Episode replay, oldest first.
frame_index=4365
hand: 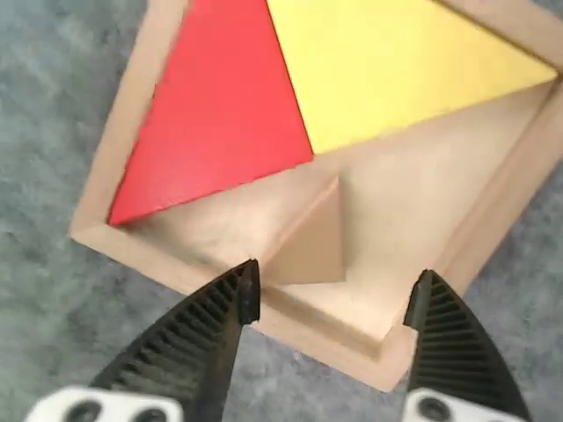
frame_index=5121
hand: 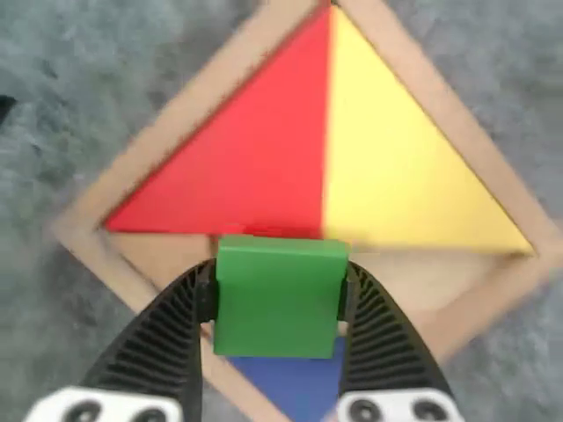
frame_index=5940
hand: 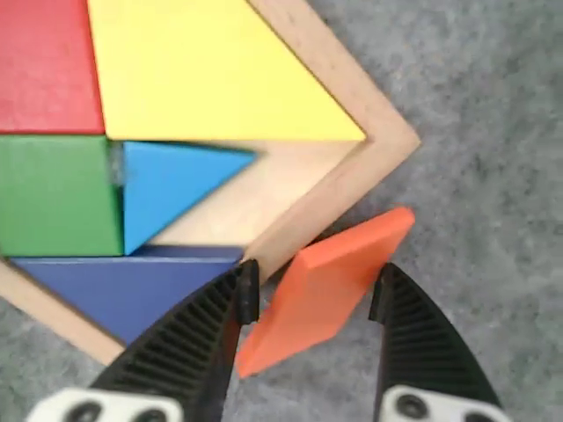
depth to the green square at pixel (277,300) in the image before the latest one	11.0 cm
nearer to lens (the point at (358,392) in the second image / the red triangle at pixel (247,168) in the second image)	the point at (358,392) in the second image
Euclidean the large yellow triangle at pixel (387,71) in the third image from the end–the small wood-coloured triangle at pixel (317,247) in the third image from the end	5.8 cm
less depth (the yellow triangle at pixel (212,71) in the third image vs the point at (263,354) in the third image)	the yellow triangle at pixel (212,71) in the third image
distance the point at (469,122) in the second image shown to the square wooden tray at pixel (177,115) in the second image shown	9.1 cm
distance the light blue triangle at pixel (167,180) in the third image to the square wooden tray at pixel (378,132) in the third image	6.0 cm
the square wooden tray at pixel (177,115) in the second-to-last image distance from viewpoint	12.3 cm
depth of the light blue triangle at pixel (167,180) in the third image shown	11.1 cm
